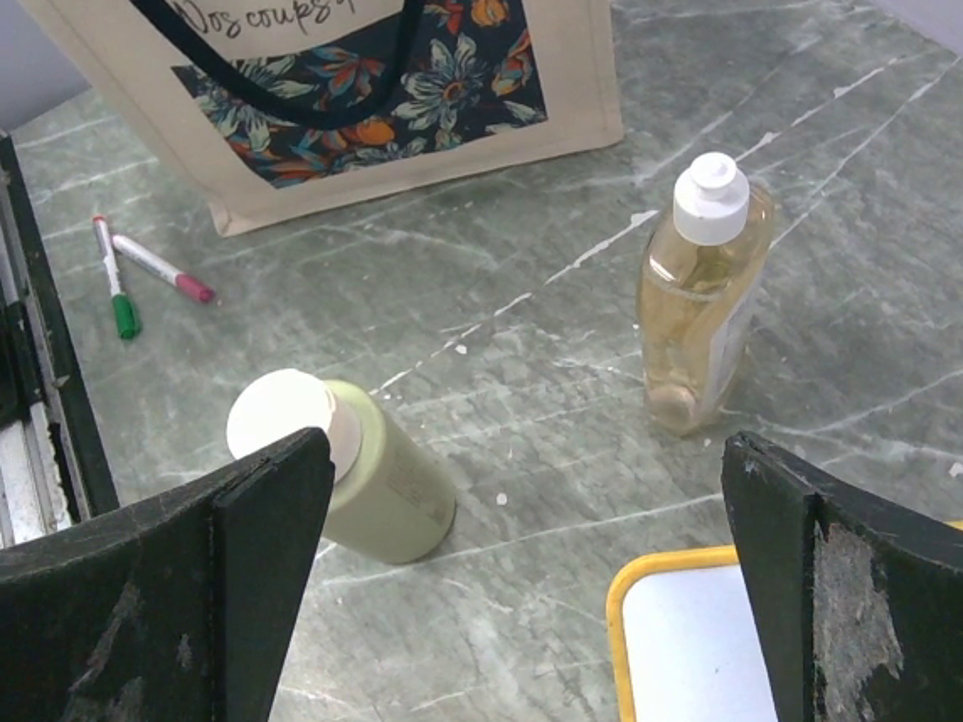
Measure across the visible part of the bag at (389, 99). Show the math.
Real span ~ 35.5 cm
Opposite edges: (106, 99), (617, 99)
Span in pixels = 617 - 106 = 511 px
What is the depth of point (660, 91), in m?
0.55
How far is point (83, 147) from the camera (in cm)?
63.3
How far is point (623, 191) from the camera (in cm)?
50.4
